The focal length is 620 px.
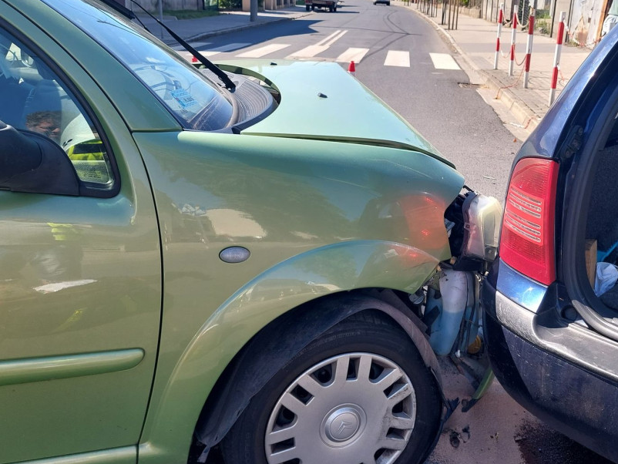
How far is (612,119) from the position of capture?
78.6 inches

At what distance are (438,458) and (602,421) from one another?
822 millimetres

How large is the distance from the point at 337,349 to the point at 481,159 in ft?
16.1

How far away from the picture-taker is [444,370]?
3.05 m

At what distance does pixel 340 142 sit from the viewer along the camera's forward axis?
1991 mm

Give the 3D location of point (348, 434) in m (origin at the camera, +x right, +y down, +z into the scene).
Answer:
(0.13, 0.66, 2.05)

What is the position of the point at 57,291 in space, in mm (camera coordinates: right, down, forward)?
(-656, 155, 1663)

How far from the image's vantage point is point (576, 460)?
7.96 feet

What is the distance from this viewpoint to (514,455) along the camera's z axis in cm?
247

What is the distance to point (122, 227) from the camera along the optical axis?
5.49 feet

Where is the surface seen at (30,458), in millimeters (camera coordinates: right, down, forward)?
(-782, 635, 1814)

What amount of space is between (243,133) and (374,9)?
51.0 m

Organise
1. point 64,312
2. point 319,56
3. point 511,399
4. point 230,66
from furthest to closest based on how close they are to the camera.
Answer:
point 319,56 → point 230,66 → point 511,399 → point 64,312

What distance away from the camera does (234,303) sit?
1802mm

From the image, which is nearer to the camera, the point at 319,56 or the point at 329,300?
the point at 329,300

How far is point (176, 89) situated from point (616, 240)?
2041mm

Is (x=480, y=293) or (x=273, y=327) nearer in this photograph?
(x=273, y=327)

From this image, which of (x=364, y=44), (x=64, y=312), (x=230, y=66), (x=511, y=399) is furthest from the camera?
(x=364, y=44)

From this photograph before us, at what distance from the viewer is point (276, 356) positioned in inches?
74.1

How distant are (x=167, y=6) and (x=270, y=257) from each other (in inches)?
1174

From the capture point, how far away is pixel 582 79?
204 cm

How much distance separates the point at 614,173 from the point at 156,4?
91.9ft

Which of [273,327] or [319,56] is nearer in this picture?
[273,327]
